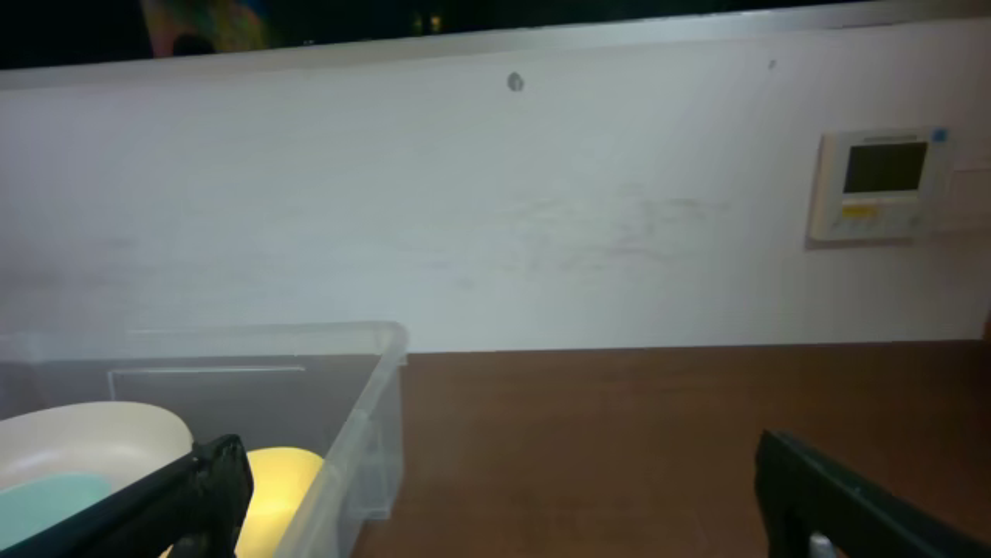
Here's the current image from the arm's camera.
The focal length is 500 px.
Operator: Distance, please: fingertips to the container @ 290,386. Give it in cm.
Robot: 41.2
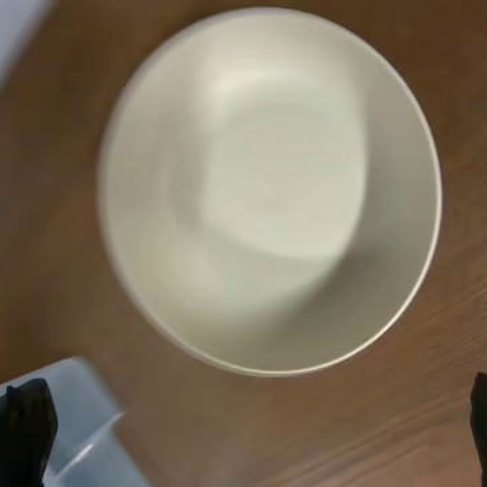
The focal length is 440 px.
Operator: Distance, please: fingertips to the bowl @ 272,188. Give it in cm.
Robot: 20.3
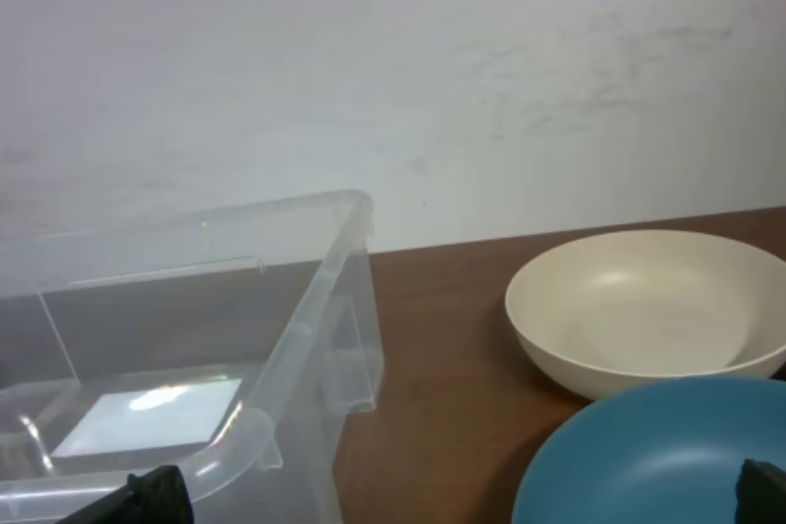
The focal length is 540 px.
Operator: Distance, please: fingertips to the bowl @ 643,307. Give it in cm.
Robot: 39.1
